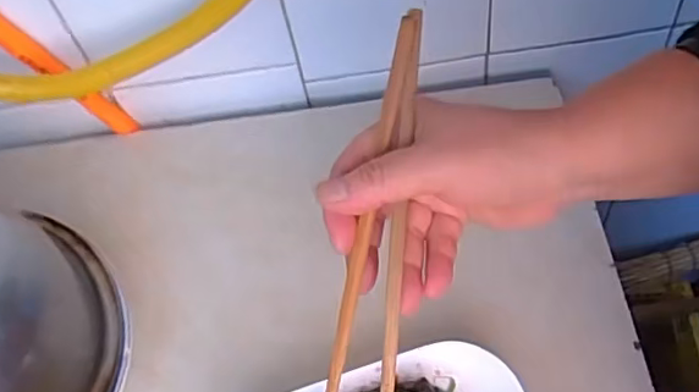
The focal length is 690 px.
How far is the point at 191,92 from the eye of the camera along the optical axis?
56.8 cm

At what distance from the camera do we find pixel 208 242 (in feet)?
1.671

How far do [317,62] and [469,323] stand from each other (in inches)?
9.44

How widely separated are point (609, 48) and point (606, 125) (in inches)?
11.42

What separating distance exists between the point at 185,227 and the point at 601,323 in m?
0.305

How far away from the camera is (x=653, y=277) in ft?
2.599

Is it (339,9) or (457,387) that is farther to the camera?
(339,9)

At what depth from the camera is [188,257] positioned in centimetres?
50.6

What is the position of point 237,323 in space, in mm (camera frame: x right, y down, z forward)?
(-75, 88, 472)

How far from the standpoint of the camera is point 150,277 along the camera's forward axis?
0.501m

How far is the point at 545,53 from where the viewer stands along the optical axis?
566 mm

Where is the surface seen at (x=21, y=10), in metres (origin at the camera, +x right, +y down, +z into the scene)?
(-0.220, -0.123, 0.497)

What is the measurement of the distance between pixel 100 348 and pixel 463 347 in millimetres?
212

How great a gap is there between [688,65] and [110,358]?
0.343 m

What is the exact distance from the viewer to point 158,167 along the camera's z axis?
1.833 feet

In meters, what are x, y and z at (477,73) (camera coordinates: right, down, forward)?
(0.108, -0.099, 0.578)

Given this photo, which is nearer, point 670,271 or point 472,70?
point 472,70

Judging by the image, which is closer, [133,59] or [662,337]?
[133,59]

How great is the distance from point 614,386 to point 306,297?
0.211 metres

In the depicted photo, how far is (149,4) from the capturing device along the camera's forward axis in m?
0.501

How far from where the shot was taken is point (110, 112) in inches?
22.48

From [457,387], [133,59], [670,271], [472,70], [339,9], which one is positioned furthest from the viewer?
[670,271]

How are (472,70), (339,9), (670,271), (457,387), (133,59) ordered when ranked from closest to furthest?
1. (457,387)
2. (133,59)
3. (339,9)
4. (472,70)
5. (670,271)
